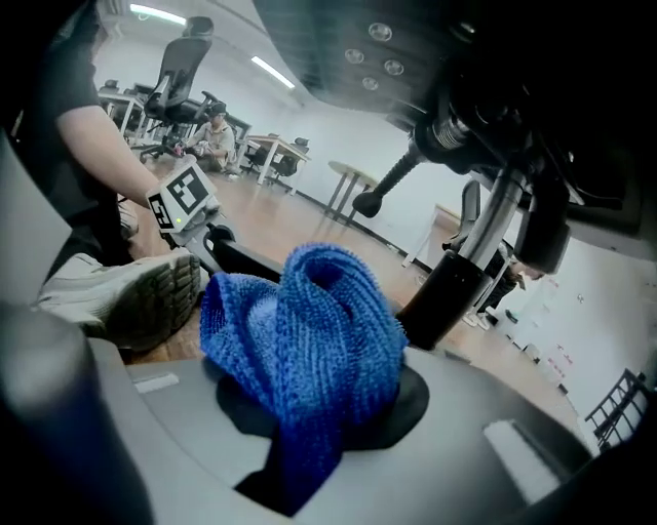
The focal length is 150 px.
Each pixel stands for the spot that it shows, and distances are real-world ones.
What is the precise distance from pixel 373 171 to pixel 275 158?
6.753 ft

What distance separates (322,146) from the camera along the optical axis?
9.328 ft

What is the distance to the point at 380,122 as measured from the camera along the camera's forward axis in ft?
7.641

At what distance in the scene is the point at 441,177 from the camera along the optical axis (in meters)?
2.044

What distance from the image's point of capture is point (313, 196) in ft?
9.794

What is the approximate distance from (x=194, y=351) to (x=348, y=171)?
2566mm

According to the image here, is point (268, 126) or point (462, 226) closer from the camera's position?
point (462, 226)

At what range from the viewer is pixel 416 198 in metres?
2.253

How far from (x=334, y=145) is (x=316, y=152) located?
0.397 meters

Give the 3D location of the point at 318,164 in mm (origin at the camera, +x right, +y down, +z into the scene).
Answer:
(-117, -1888, 2901)

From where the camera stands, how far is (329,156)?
9.210 feet

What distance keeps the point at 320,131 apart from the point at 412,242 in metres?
2.961

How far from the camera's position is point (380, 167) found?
7.995 ft

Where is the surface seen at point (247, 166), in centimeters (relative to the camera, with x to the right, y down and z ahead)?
(-174.0, -205.6, 303.5)

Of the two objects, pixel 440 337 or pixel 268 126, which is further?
pixel 268 126

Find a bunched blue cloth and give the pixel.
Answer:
(307,329)

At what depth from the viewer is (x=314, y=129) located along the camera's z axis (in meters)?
2.896

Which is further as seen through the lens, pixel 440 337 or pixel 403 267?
pixel 403 267
